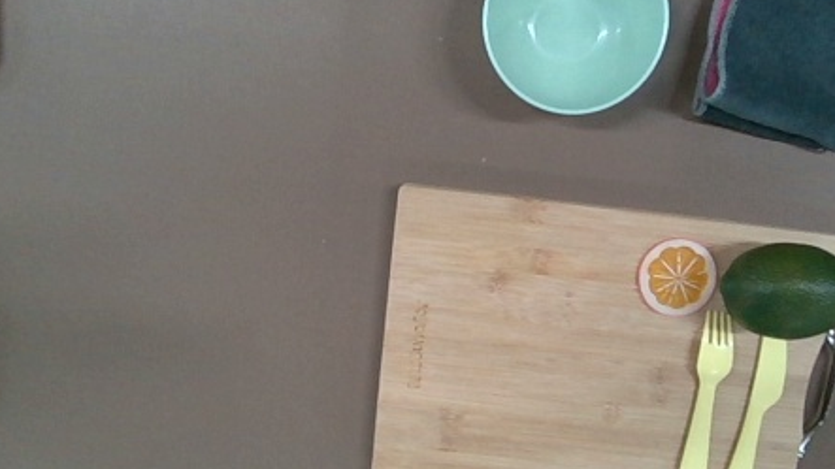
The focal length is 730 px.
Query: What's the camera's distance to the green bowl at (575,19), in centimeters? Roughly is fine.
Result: about 51cm
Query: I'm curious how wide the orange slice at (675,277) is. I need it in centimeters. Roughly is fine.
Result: about 6cm
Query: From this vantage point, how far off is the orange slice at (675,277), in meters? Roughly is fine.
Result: about 0.53m
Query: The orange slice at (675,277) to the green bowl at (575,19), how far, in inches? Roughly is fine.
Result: about 8in
